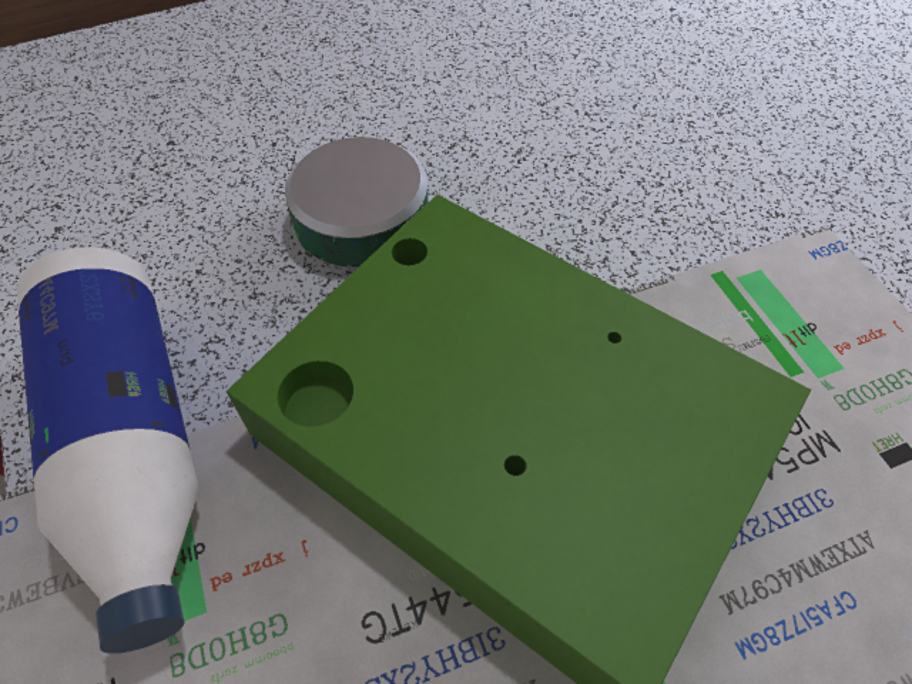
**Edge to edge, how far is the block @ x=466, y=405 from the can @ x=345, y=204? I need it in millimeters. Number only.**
10

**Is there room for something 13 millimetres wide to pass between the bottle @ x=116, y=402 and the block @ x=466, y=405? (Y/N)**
Y

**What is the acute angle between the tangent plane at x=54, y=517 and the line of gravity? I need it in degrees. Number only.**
42

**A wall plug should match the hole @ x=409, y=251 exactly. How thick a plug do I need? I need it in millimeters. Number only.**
19

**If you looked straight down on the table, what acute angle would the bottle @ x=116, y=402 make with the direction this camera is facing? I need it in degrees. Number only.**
24

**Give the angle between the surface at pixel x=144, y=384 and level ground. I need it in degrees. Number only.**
50

